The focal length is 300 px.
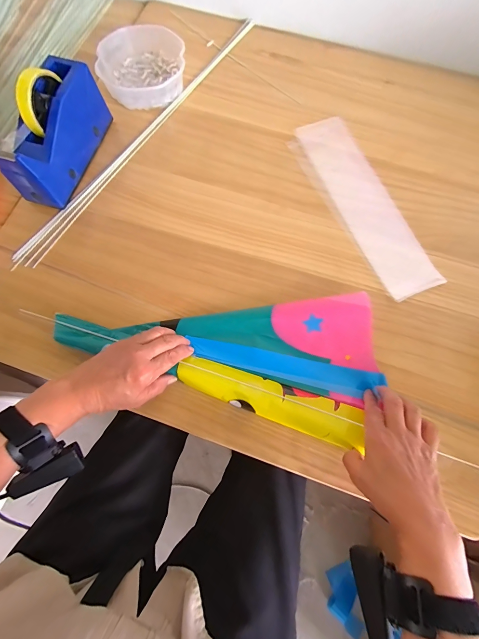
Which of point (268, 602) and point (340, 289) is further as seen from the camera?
point (340, 289)

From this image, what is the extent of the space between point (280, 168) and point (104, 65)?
38.4cm

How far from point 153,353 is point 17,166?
1.100ft

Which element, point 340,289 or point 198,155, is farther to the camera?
point 198,155

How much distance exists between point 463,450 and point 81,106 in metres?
0.737

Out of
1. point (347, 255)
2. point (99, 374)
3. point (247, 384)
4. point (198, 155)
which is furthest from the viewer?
point (198, 155)

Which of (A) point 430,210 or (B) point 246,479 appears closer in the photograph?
(B) point 246,479

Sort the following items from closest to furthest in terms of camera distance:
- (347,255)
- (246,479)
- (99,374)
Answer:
(99,374) < (246,479) < (347,255)

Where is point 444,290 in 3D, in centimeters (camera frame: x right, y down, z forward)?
(31.2, -4.5, 45.2)

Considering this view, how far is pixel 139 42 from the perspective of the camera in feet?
1.792

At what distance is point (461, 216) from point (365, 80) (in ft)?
1.119

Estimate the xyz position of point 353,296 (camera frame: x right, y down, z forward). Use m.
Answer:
(0.157, -0.031, 0.405)

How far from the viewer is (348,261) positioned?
0.460m

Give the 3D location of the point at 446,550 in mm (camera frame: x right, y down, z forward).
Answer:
(175, 195, 250)

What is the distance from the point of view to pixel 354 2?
2.690 feet

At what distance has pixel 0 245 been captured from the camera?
1.551 ft

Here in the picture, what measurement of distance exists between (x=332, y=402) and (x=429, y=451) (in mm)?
113

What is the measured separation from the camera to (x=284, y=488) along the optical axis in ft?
1.264

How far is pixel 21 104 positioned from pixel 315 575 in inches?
45.18

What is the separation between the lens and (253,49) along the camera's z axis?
0.593 meters

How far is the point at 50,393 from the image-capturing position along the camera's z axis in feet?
1.037

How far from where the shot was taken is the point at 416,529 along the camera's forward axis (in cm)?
26.4

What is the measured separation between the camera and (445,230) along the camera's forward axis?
48.3cm
